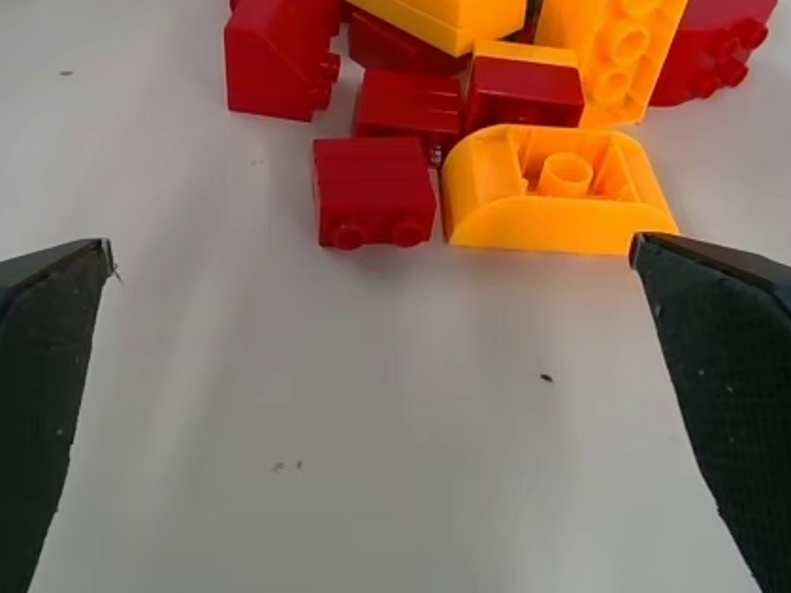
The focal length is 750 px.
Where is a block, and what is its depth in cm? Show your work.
Position in the image: (526, 185)
Edge pixels: (557, 250), (564, 129)
Apparent size = √((564 - 557)² + (250 - 129)²) = 121 px
Real size ≈ 3.2 cm
Distance from the camera = focal length · real size / apparent size = 750 · 3.2 / 121 = 19.8 cm
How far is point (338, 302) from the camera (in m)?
0.186
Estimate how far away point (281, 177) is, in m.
0.217
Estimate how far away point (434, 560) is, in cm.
14.2
